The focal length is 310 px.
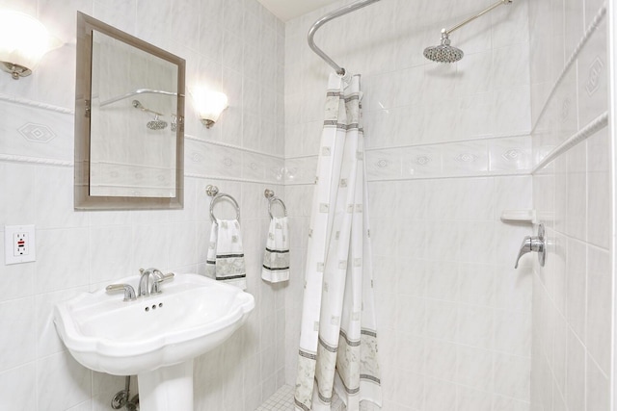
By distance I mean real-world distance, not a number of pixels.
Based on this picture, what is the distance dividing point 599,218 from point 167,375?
4.22 ft

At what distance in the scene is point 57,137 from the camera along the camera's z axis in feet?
3.63

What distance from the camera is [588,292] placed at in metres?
0.55

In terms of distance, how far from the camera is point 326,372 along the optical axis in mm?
1768

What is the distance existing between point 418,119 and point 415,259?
80cm

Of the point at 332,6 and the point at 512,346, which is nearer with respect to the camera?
the point at 512,346

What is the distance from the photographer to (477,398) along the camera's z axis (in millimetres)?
1614

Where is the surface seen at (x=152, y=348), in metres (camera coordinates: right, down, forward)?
(-0.44, 0.41, 0.88)

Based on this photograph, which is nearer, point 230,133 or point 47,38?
point 47,38

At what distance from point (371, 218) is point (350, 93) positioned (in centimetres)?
76

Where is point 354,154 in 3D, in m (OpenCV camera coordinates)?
(0.26, -0.29, 1.78)

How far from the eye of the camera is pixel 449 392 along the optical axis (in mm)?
1686

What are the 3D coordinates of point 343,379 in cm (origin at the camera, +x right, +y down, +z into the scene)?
(21, 105, 188)

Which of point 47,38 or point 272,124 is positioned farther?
point 272,124

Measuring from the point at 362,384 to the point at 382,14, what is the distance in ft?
7.47

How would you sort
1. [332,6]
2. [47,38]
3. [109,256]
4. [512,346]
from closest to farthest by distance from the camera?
1. [47,38]
2. [109,256]
3. [512,346]
4. [332,6]

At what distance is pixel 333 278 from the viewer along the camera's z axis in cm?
178

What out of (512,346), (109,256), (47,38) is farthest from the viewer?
(512,346)

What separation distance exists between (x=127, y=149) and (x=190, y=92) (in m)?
0.46

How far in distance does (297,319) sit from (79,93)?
5.90 feet

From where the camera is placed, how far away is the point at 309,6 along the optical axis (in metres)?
2.10

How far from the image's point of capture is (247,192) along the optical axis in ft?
6.36

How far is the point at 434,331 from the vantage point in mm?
1734
